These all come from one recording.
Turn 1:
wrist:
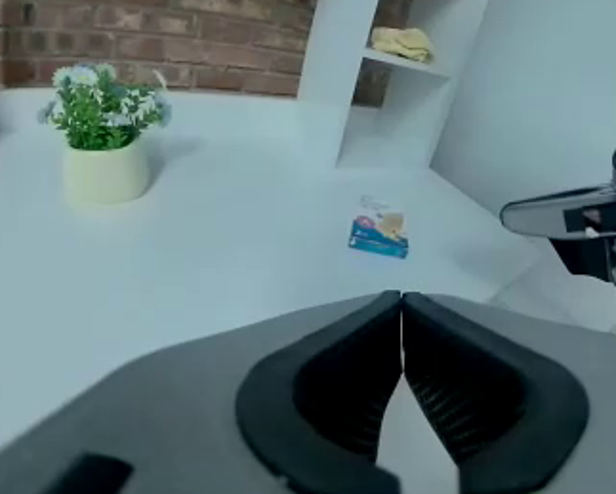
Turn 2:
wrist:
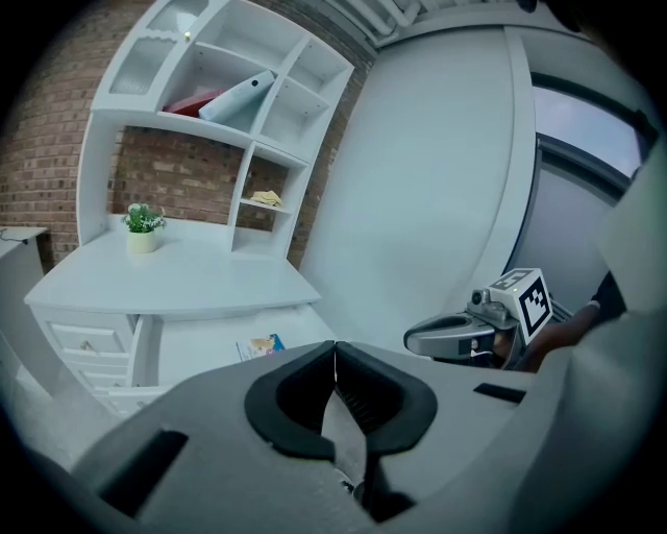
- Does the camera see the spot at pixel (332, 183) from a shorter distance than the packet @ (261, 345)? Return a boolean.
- false
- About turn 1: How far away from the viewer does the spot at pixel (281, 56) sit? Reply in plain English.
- 64.4 cm from the camera.
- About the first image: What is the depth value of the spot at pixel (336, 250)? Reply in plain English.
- Roughly 42.5 cm.
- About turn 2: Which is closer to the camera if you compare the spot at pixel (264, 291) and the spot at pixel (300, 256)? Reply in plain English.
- The nearer one is the spot at pixel (264, 291).
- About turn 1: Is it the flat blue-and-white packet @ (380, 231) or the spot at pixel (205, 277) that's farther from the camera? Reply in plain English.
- The farther one is the flat blue-and-white packet @ (380, 231).
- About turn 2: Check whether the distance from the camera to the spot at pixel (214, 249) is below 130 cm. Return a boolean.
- true
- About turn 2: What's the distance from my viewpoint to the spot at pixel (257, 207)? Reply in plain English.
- Somewhere near 91.5 cm.
